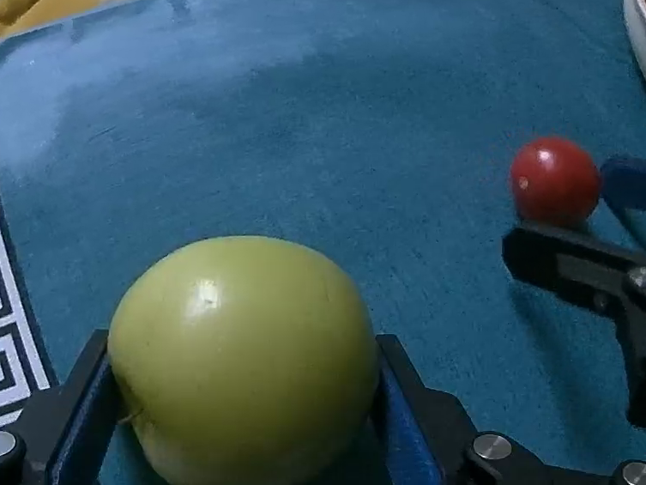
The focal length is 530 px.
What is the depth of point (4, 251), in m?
0.135
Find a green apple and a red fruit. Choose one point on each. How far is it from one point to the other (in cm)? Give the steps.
Green apple: pixel (243, 362), depth ≈ 8.1 cm
Red fruit: pixel (553, 180), depth ≈ 14.3 cm
Offset across the image ≈ 10.1 cm
Depth offset = 14.3 − 8.1 = 6.2 cm
Straight-line distance = √(offset across the image² + depth offset²) = √(10.1² + 6.2²) = 11.9 cm
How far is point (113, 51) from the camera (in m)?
0.170
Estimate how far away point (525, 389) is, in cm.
13.6
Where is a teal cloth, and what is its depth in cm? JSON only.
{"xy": [292, 114], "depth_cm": 16.7}
